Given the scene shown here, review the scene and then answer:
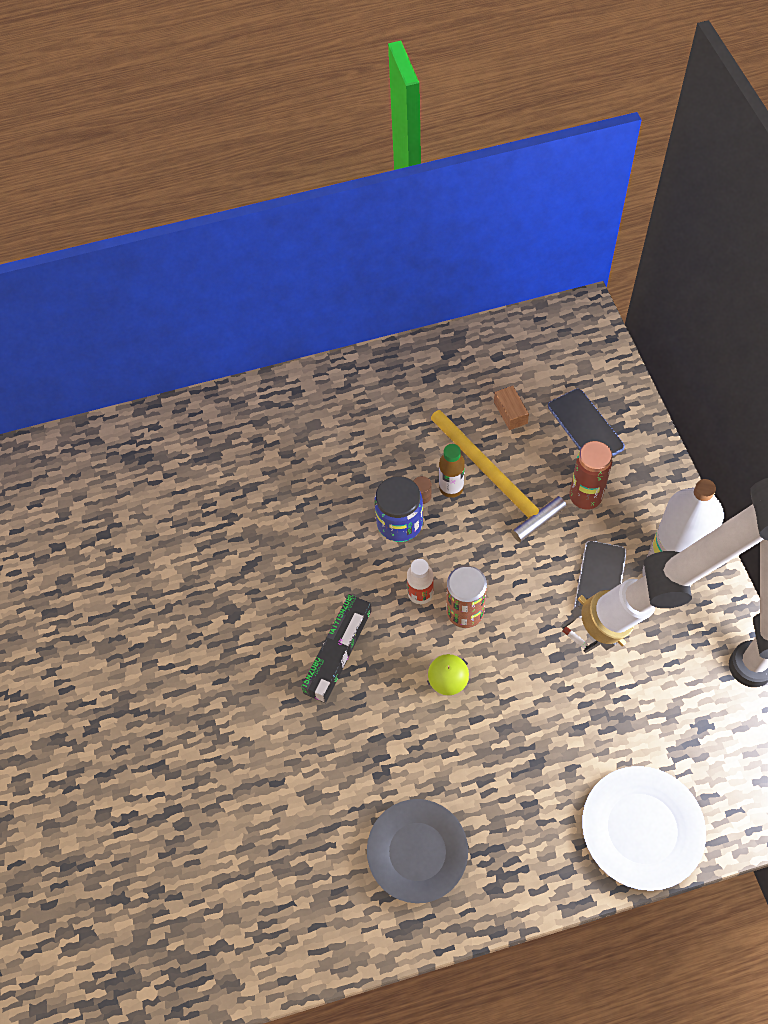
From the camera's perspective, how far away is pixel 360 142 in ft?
12.262

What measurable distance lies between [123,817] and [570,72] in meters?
3.139

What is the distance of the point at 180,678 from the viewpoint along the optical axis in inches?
73.29

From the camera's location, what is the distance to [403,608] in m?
1.905

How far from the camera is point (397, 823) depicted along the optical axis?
1.721m

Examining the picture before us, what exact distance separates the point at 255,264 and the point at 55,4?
114.37 inches

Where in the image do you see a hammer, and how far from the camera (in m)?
[501, 481], 1.989 m

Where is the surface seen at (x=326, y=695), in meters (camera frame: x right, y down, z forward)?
(-0.096, 0.307, 1.812)

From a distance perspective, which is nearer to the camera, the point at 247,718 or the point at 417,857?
the point at 417,857

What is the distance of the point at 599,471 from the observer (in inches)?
73.23

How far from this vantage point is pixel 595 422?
2.060 m

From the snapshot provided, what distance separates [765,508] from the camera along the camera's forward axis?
130.6 centimetres

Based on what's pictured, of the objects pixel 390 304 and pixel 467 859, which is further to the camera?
pixel 390 304

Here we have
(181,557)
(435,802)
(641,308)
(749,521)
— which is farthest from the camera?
(641,308)

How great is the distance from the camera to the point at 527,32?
3.966m

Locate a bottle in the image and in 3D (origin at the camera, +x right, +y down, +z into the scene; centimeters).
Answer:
(451,471), at (12.0, -7.2, 192.4)

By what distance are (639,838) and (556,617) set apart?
391mm

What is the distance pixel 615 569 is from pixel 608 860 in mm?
502

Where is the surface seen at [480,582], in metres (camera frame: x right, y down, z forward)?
(0.160, 0.117, 1.788)
